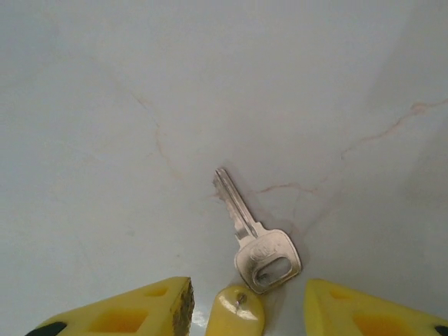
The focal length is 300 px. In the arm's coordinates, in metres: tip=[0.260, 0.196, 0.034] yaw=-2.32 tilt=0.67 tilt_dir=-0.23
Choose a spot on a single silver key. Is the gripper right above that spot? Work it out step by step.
Single silver key: pixel (257, 242)
Going straight down, the gripper lands at: (271, 278)
Error right in the image ≈ -0.006 m
Error up in the image ≈ 0.014 m
Image right, in the arm's axes = (cos(yaw), sin(yaw)) = (cos(-2.32), sin(-2.32)) = (-0.681, -0.732)
Image up, in the arm's axes = (-sin(yaw), cos(yaw)) = (0.732, -0.681)
Move = error right × image right + error up × image up = -0.006 × (-0.681, -0.732) + 0.014 × (0.732, -0.681) = (0.014, -0.005) m
Goal = tip + move = (0.260, 0.196) + (0.014, -0.005) = (0.274, 0.191) m
Length of the move = √(0.014² + (-0.005)²) = 0.015 m
Lined up (within 0.02 m)? 0.015 < 0.02, so yes
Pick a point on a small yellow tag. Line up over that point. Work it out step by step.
Small yellow tag: pixel (231, 327)
Going straight down, the gripper lands at: (271, 278)
Error right in the image ≈ -0.014 m
Error up in the image ≈ -0.019 m
Image right, in the arm's axes = (cos(yaw), sin(yaw)) = (cos(-2.32), sin(-2.32)) = (-0.681, -0.732)
Image up, in the arm's axes = (-sin(yaw), cos(yaw)) = (0.732, -0.681)
Move = error right × image right + error up × image up = -0.014 × (-0.681, -0.732) + (-0.019) × (0.732, -0.681) = (-0.004, 0.023) m
Goal = tip + move = (0.260, 0.196) + (-0.004, 0.023) = (0.256, 0.219) m
Length of the move = √((-0.004)² + 0.023²) = 0.023 m
Already lined up (within 0.02 m)? 0.023 ≥ 0.02, so no
